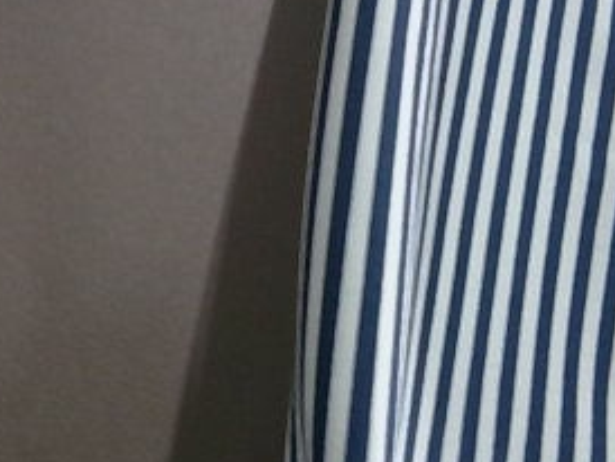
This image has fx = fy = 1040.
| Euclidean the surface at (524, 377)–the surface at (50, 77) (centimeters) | 9.8 |
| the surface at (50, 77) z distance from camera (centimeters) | 16.5 |
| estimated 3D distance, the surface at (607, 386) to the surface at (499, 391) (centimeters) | 2.3 |
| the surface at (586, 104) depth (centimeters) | 20.3 |
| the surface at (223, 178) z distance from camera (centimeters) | 17.6 |
